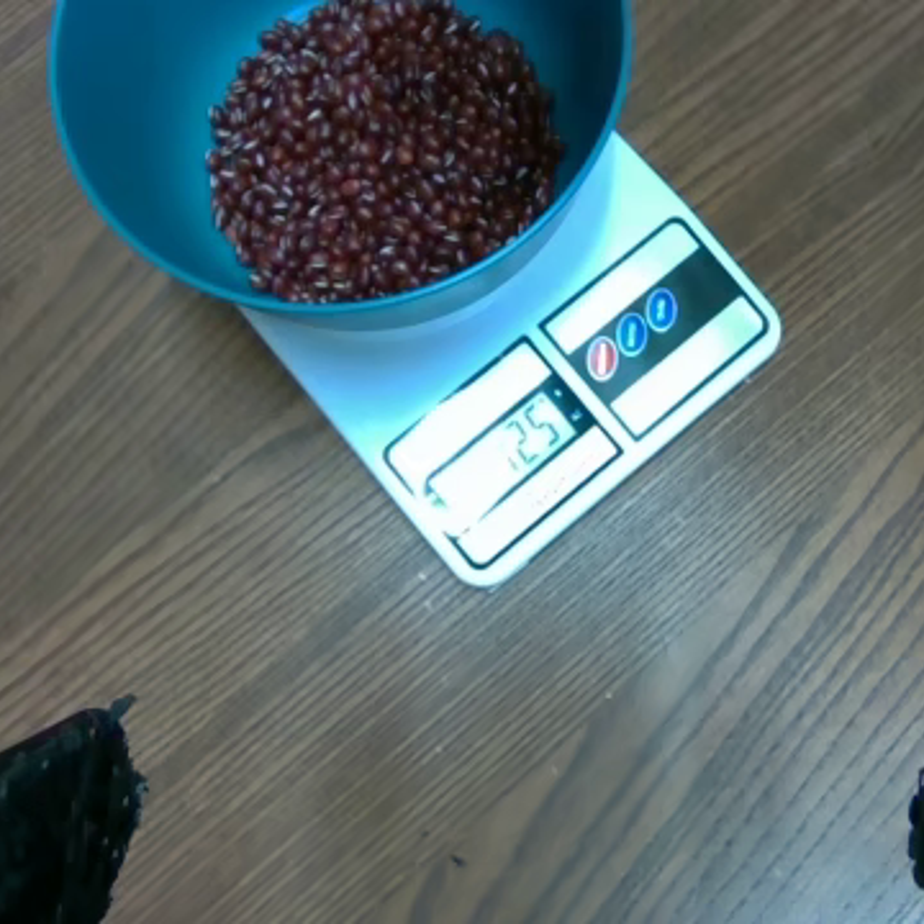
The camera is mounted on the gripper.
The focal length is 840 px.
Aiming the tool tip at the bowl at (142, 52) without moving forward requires 5.1 inches to the left and 2.9 inches up.
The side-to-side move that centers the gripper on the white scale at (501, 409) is 0.6 inches to the left.
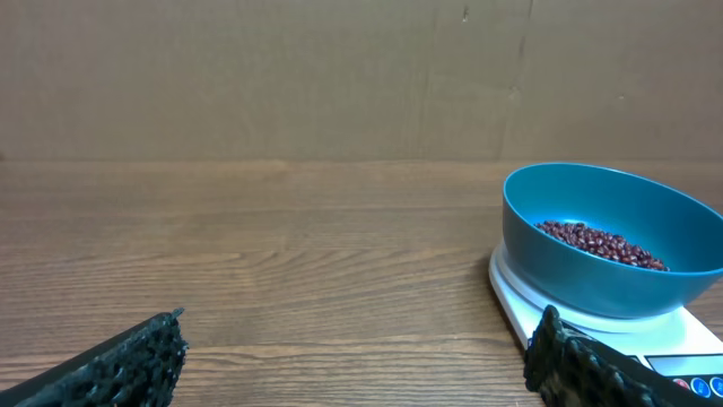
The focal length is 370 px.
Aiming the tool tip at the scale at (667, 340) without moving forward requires 9.2 inches to the right and 5.7 inches down.
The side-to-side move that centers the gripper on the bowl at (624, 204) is 10.0 inches to the right.
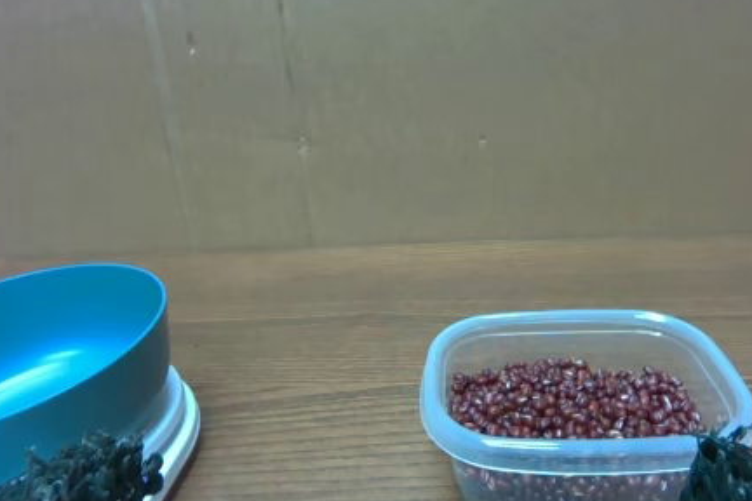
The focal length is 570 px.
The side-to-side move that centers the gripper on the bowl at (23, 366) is 10.3 inches to the left.
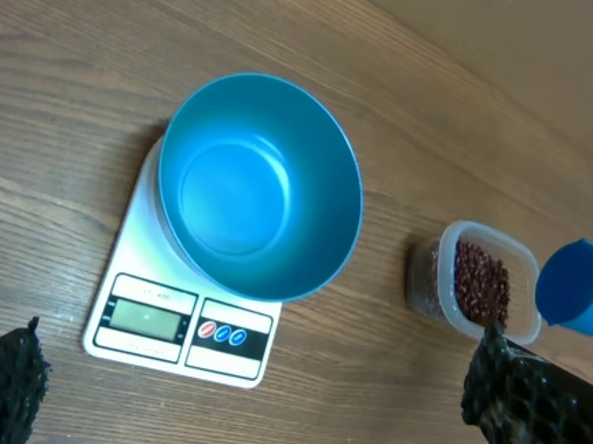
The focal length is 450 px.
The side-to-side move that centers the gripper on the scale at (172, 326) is 2.8 inches to the left.
